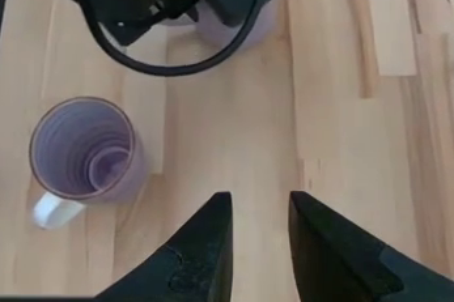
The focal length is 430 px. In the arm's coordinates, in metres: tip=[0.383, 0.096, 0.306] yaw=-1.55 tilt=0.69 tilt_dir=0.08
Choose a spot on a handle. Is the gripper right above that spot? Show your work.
Handle: at (54, 211)
Where the gripper would land: (249, 260)
Gap right in the picture ≈ -0.159 m
Gap up in the picture ≈ 0.034 m
Picture right, in the arm's axes = (cos(yaw), sin(yaw)) = (cos(-1.55), sin(-1.55)) = (0.021, -1.000)
Picture up, in the arm's axes = (-sin(yaw), cos(yaw)) = (1.000, 0.021)
Move = gap right × picture right + gap up × picture up = -0.159 × (0.021, -1.000) + 0.034 × (1.000, 0.021) = (0.031, 0.160) m
New position = tip + move = (0.383, 0.096) + (0.031, 0.160) = (0.414, 0.256) m
Distance to move = √(0.031² + 0.160²) = 0.163 m
Lined up (within 0.02 m)? 0.163 ≥ 0.02, so no
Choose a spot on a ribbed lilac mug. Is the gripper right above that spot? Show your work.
Ribbed lilac mug: at (89, 166)
Where the gripper would land: (249, 260)
Gap right in the picture ≈ -0.159 m
Gap up in the picture ≈ 0.089 m
Picture right, in the arm's axes = (cos(yaw), sin(yaw)) = (cos(-1.55), sin(-1.55)) = (0.021, -1.000)
Picture up, in the arm's axes = (-sin(yaw), cos(yaw)) = (1.000, 0.021)
Move = gap right × picture right + gap up × picture up = -0.159 × (0.021, -1.000) + 0.089 × (1.000, 0.021) = (0.086, 0.161) m
New position = tip + move = (0.383, 0.096) + (0.086, 0.161) = (0.469, 0.257) m
Distance to move = √(0.086² + 0.161²) = 0.183 m
Lined up (within 0.02 m)? 0.183 ≥ 0.02, so no
